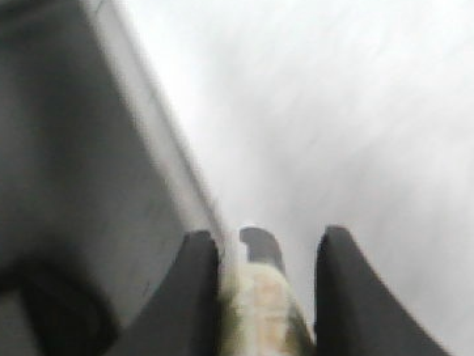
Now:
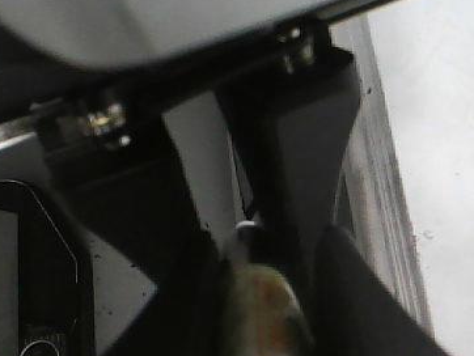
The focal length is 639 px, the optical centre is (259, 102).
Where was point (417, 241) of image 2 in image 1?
[217, 207]
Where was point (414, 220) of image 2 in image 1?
[210, 193]
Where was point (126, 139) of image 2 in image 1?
out of view
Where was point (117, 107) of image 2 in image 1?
out of view
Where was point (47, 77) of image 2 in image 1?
out of view
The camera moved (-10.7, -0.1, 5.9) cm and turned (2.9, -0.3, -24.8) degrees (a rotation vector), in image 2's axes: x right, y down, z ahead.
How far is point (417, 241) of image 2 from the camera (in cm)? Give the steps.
Same point in image 1: (217, 207)
Lens distortion: small
Without the rotation = (217, 207) rotated by (-2.9, 0.3, 24.8) degrees = (172, 213)
Disparity in x = 172 - 417 = -245 px
Pixels from centre = 172 - 259 = -87 px
Depth = (focal length × move right - pixels from centre × move ahead) / disparity = (639 × (-10.7) - (-87) × 5.9) / (-245) = (-6837.3 - (-513.3)) / (-245) = -6324 / (-245) = 25.8 cm
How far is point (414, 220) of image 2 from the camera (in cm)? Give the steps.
Same point in image 1: (210, 193)
Lens distortion: small
Without the rotation = (210, 193) rotated by (-2.9, 0.3, 24.8) degrees = (172, 197)
Disparity in x = 172 - 414 = -242 px
Pixels from centre = 172 - 259 = -87 px
Depth = (focal length × move right - pixels from centre × move ahead) / disparity = (639 × (-10.7) - (-87) × 5.9) / (-242) = (-6837.3 - (-513.3)) / (-242) = -6324 / (-242) = 26.1 cm
